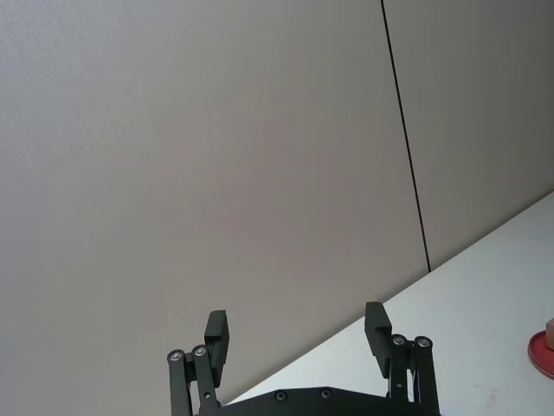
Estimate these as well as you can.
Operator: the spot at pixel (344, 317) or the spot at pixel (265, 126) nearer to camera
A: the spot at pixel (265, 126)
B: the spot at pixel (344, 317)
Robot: A
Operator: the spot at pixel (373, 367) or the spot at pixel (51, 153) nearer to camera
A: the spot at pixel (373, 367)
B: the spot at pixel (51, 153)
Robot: B
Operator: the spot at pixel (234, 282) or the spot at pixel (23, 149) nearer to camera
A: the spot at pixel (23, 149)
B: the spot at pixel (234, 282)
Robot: A
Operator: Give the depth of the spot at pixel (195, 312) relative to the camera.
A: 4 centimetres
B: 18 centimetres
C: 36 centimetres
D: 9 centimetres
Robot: C
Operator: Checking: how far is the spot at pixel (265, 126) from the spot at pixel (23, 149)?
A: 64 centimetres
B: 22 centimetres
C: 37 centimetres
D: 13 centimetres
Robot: B
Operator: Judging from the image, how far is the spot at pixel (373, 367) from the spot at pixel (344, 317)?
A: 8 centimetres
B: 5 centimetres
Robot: A
